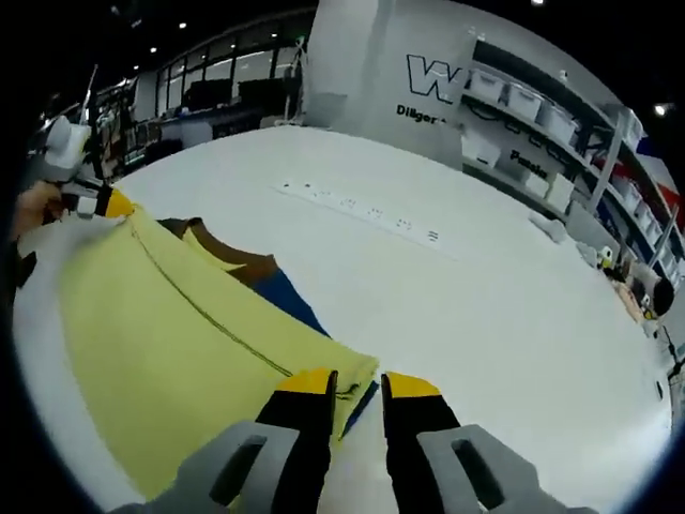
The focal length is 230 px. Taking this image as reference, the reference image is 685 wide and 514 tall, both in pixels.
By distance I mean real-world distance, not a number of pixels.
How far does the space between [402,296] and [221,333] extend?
15.3 cm

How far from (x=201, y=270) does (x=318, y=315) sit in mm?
110

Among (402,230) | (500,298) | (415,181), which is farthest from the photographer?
(415,181)

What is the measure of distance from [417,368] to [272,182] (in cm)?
33.2

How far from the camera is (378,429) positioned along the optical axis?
0.111 m

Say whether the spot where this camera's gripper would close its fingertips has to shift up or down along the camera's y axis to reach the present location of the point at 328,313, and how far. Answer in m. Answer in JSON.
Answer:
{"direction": "up", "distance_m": 0.021}

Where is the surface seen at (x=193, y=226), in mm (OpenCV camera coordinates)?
(-183, -47, 204)

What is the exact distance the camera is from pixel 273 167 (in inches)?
15.20

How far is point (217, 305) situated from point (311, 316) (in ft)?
0.240

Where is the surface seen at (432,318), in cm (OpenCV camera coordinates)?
(6.8, 4.4, 18.5)

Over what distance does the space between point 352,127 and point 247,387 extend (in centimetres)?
264.6

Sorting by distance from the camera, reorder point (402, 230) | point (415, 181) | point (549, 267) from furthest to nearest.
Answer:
point (415, 181), point (549, 267), point (402, 230)

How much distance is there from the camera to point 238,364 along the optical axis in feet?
0.392

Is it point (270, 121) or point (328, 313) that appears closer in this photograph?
point (328, 313)

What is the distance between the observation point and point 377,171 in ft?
1.512

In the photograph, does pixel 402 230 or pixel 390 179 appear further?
pixel 390 179

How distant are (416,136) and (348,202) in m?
2.241

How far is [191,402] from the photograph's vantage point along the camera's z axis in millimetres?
91

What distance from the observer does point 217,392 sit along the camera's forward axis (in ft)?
0.333

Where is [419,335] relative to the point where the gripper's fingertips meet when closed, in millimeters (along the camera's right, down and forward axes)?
(40, -1, 42)

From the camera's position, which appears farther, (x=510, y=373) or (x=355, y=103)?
(x=355, y=103)

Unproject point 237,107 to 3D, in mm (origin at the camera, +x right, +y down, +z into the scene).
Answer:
(-1371, -1865, 1864)

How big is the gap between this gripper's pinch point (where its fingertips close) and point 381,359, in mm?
24

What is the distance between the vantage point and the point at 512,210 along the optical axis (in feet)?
1.738

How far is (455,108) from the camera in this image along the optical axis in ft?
4.198

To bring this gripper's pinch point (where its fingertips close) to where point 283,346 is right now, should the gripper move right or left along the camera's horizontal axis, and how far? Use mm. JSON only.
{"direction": "left", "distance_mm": 58}

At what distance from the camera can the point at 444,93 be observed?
1636 mm
